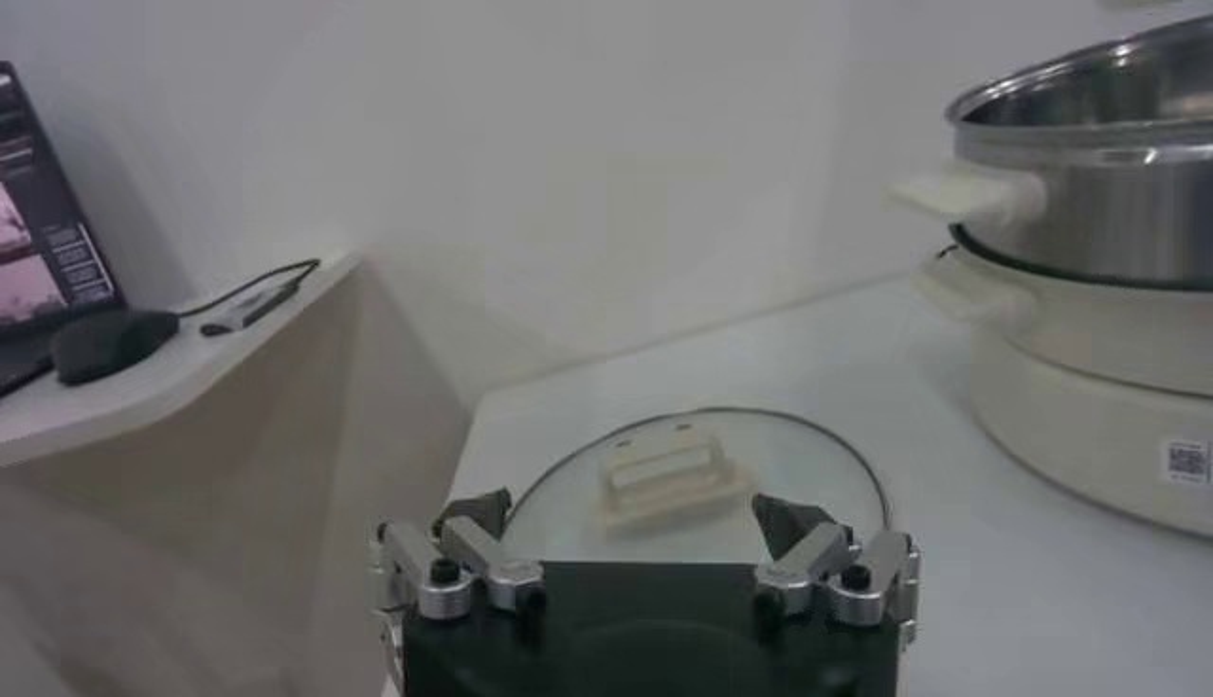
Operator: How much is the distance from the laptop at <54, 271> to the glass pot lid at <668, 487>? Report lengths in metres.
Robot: 0.652 m
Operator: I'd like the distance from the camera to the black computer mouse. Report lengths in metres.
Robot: 0.469 m
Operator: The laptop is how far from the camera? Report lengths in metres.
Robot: 0.621 m
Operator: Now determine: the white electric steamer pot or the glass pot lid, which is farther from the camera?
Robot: The glass pot lid
